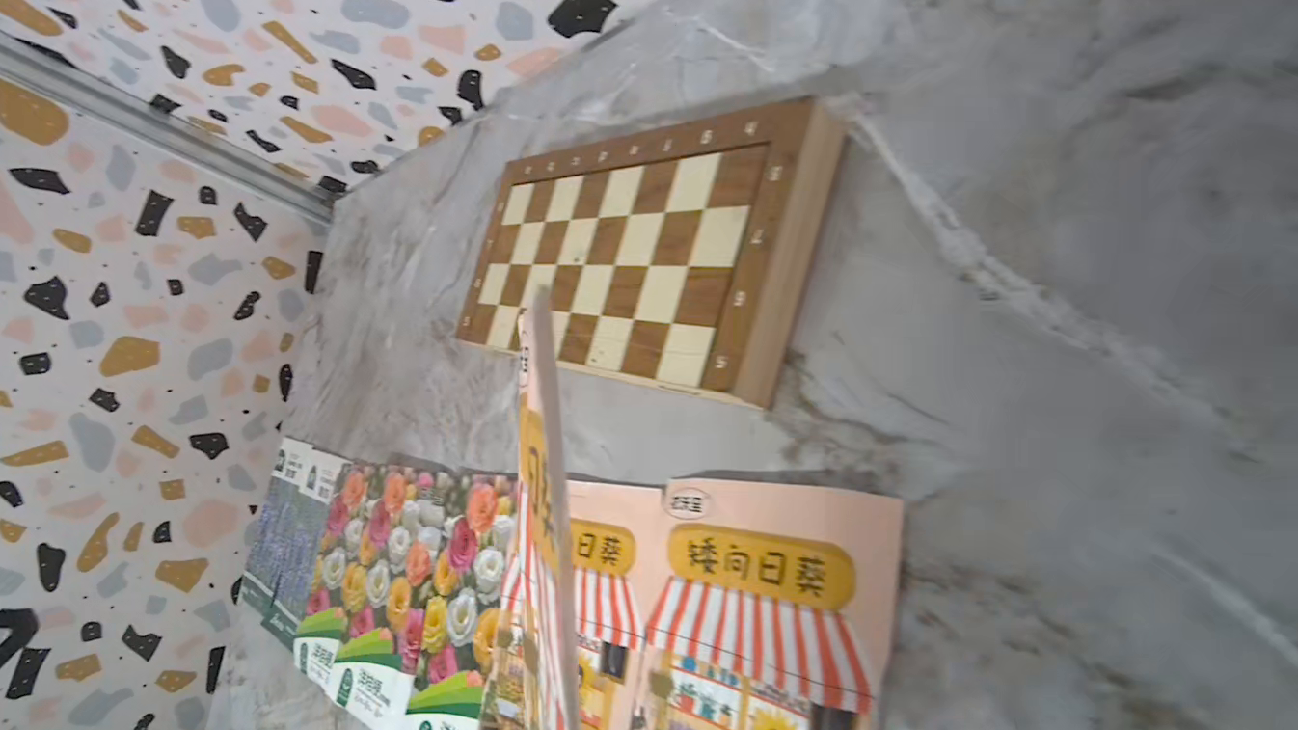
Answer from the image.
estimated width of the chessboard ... 12.1 cm
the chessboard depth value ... 31.4 cm
